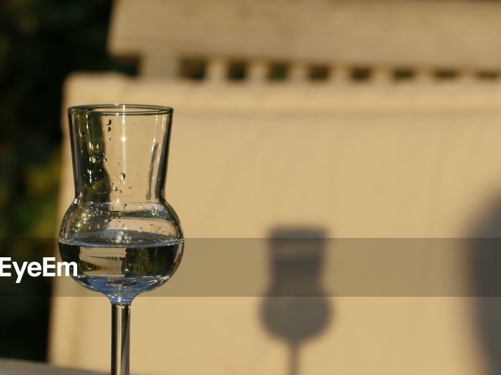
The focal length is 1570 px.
How far off is the stemmed grappa glass @ 120,255 from the glass rim @ 120,109? (Unit: cm) Use a full sentence.

The Euclidean distance from the glass rim @ 120,109 to the stemmed grappa glass @ 120,255 measures 6.8 centimeters.

Are the camera and the spot at 133,164 separated by more than 30 centimeters?

yes

Please report the distance between the lens and the glass rim. (Unit: cm) Use a full sentence.

The distance between the camera and the glass rim comes out to 72.1 centimeters.

How far away from the viewer does the stemmed grappa glass sit? (Unit: cm) Use a full sentence.

Relative to the camera, the stemmed grappa glass sits at a depth of 71.4 centimeters.

Quick check: how far is the spot at 150,135 from the spot at 133,164? (Unit: cm) Reply in plain English.

Straight-line distance, the spot at 150,135 to the spot at 133,164: 1.6 centimeters.

I'd like the distance from the camera to the spot at 113,226. (Unit: cm) Use a full sentence.

In this image, the depth of the spot at 113,226 is roughly 72.2 centimeters.

